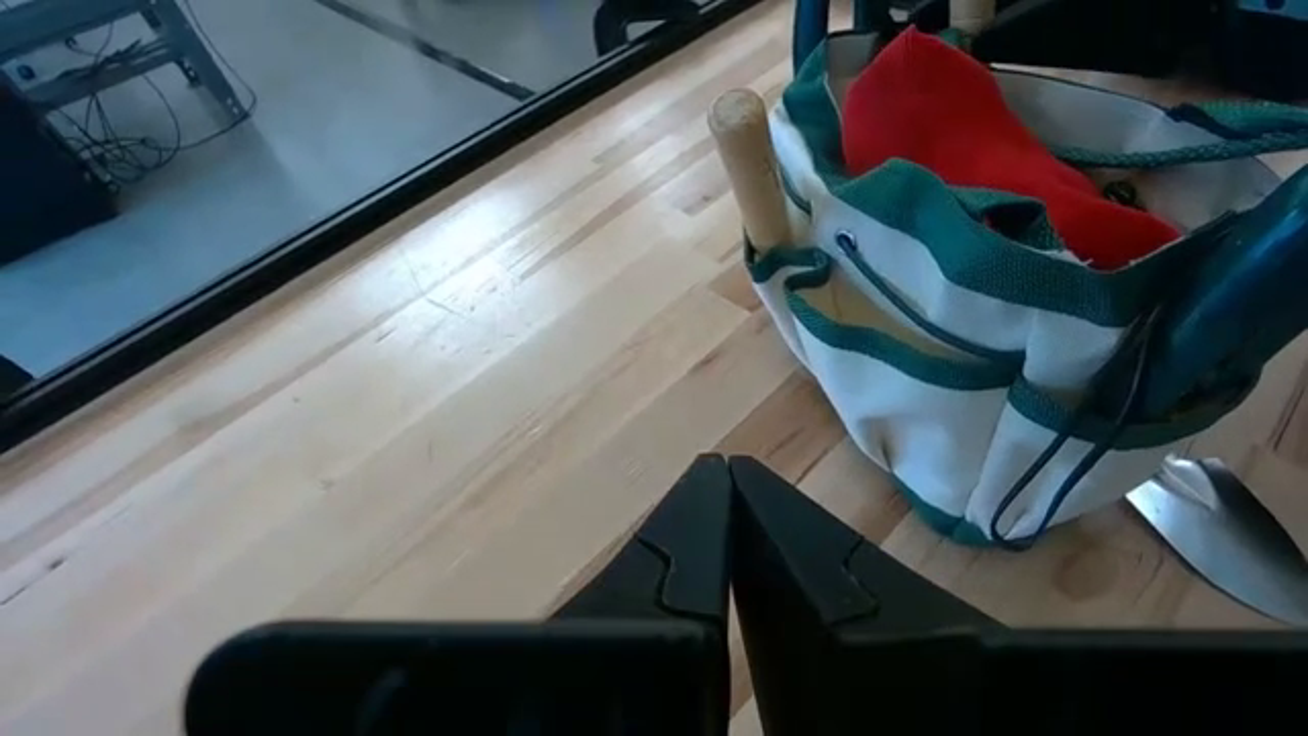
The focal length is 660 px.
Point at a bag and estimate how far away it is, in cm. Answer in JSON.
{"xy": [955, 330], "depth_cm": 19.9}
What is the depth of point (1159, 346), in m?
0.169
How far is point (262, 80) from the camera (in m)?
2.912
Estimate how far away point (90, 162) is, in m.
2.374
